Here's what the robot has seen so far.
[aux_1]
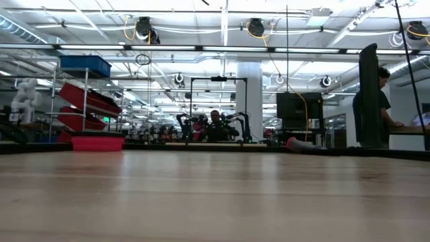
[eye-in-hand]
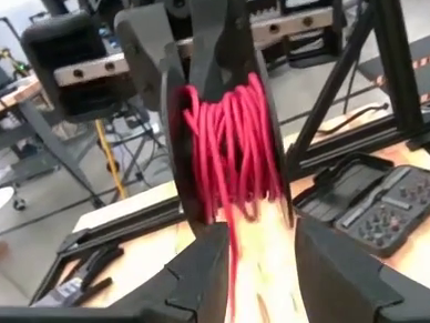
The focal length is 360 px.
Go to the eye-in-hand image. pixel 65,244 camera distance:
3 ft
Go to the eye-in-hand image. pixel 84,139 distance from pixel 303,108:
7 ft
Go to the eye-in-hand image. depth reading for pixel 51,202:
12 ft
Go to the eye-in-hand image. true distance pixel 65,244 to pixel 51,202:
10 ft
